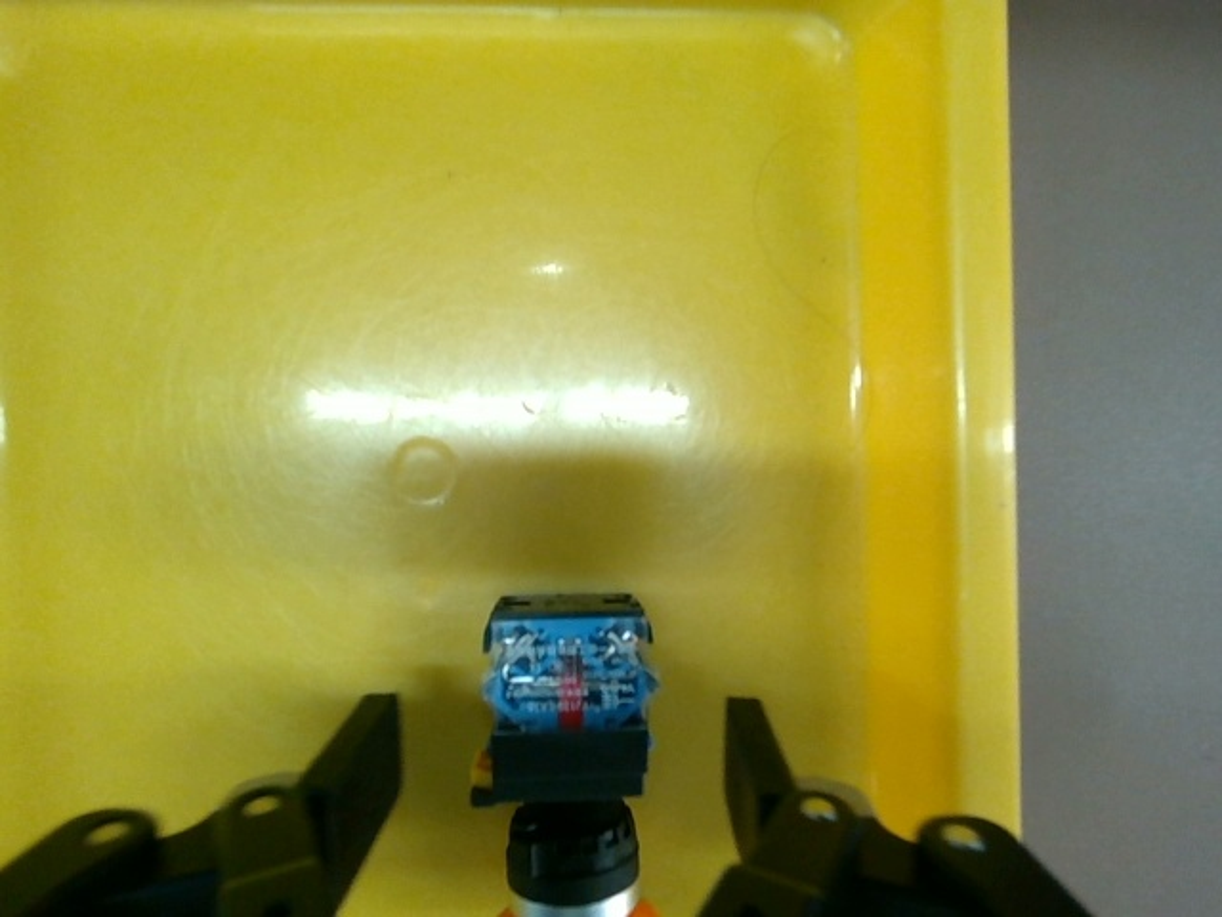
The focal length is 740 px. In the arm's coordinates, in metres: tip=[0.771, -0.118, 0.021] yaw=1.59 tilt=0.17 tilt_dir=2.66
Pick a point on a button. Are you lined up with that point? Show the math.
Button: at (569, 698)
Going straight down, the gripper lands at: (567, 730)
Error right in the image: about 0.000 m
Error up in the image: about 0.011 m
Image right, in the arm's axes = (cos(yaw), sin(yaw)) = (cos(1.59), sin(1.59)) = (-0.019, 1.000)
Image up, in the arm's axes = (-sin(yaw), cos(yaw)) = (-1.000, -0.019)
Move = error right * image right + error up * image up = 0.000 * (-0.019, 1.000) + 0.011 * (-1.000, -0.019) = (-0.011, 0.000) m
New position = tip + move = (0.771, -0.118) + (-0.011, 0.000) = (0.760, -0.118) m
Length of the move = sqrt((-0.011)^2 + 0.000^2) = 0.011 m
Lined up (within 0.02 m)? 0.011 < 0.02, so yes
